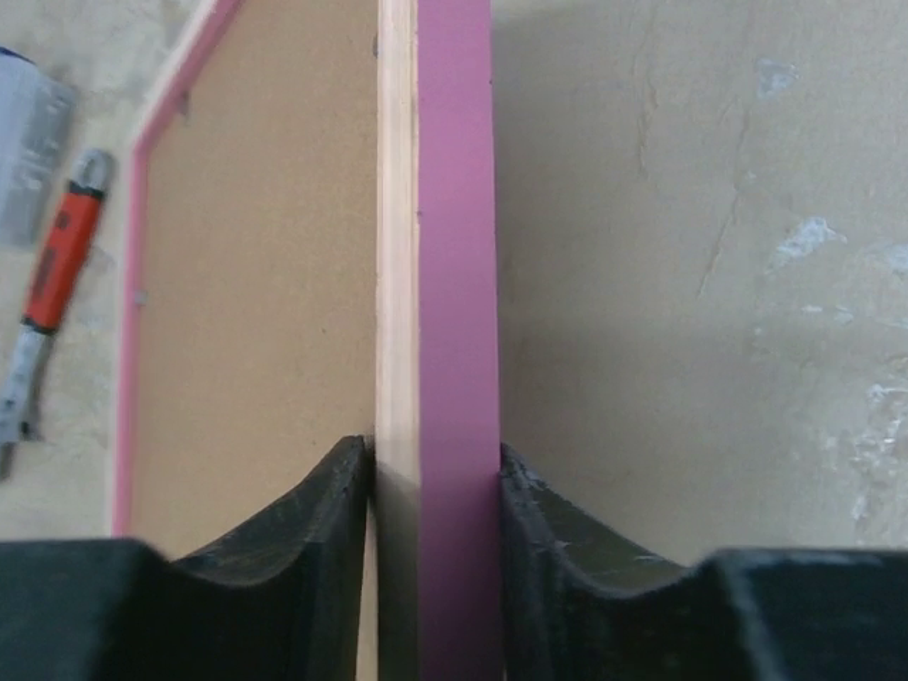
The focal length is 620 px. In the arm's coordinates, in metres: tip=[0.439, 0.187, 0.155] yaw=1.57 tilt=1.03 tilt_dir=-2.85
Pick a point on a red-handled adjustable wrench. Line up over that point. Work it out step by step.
Red-handled adjustable wrench: pixel (2, 426)
Going straight down, the gripper lands at: (570, 451)
Offset right in the image ≈ -0.401 m
Offset up in the image ≈ 0.015 m
Image right, in the arm's axes = (cos(yaw), sin(yaw)) = (cos(1.57), sin(1.57)) = (0.001, 1.000)
Image up, in the arm's axes = (-sin(yaw), cos(yaw)) = (-1.000, 0.001)
Move = offset right × image right + offset up × image up = -0.401 × (0.001, 1.000) + 0.015 × (-1.000, 0.001) = (-0.015, -0.401) m
Goal = tip + move = (0.439, 0.187) + (-0.015, -0.401) = (0.424, -0.214) m
Distance to move = √((-0.015)² + (-0.401)²) = 0.401 m
Lined up before the move (within 0.02 m)? 0.401 ≥ 0.02, so no
